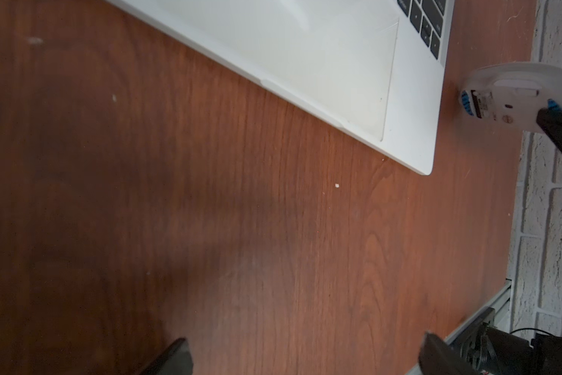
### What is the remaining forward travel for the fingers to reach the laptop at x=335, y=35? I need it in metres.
Roughly 0.099 m

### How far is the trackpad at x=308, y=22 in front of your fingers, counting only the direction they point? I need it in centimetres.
Roughly 8.6 cm

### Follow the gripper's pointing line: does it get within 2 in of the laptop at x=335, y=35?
No

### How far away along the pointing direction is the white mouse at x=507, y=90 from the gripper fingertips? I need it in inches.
Roughly 7.5 in

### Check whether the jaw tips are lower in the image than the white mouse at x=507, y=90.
Yes

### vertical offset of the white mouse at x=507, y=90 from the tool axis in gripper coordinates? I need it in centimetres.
Up by 6.6 cm

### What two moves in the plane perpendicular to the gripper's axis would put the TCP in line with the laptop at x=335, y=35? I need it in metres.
Right by 0.015 m, up by 0.100 m

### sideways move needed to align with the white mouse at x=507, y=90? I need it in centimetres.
Right by 18.5 cm

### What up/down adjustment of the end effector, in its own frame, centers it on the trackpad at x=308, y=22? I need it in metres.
Up by 0.104 m

